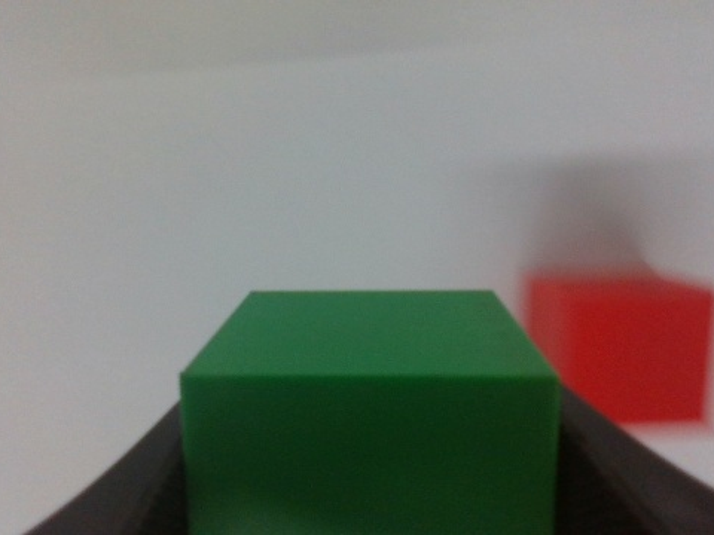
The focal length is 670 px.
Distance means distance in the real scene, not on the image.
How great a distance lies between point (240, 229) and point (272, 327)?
143 mm

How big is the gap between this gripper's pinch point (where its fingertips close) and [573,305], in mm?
111

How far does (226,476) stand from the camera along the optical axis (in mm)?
91

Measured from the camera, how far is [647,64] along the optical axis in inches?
10.06

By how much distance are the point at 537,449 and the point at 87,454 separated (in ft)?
0.709

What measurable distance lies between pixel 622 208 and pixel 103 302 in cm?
20.0

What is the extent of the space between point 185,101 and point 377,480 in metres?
0.191

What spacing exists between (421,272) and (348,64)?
8.2 cm

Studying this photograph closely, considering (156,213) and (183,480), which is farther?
(156,213)

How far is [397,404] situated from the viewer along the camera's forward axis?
0.295 ft

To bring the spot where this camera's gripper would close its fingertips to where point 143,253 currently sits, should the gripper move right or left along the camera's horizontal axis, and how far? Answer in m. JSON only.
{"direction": "left", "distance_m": 0.081}

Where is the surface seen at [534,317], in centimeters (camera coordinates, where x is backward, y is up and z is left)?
(-24.9, -1.8, -6.5)

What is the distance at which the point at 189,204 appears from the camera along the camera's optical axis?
0.822 ft

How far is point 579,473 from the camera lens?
0.089 metres

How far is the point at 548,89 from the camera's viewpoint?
0.254 metres

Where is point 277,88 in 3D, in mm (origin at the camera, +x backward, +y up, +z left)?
(-248, 66, 29)

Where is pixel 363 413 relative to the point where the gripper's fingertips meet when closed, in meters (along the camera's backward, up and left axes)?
(0.030, 0.012, 0.000)

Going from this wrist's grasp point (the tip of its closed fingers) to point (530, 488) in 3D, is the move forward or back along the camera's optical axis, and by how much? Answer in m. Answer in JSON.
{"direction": "back", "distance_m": 0.027}

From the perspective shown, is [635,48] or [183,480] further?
[635,48]

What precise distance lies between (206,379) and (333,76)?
0.592 ft

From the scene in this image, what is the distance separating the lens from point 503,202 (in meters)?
0.258

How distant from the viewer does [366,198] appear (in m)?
0.255

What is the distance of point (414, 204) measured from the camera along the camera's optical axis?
25.6 centimetres

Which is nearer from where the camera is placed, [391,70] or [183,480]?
[183,480]

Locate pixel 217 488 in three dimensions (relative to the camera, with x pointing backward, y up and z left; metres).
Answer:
(-0.091, -0.030, 0.019)
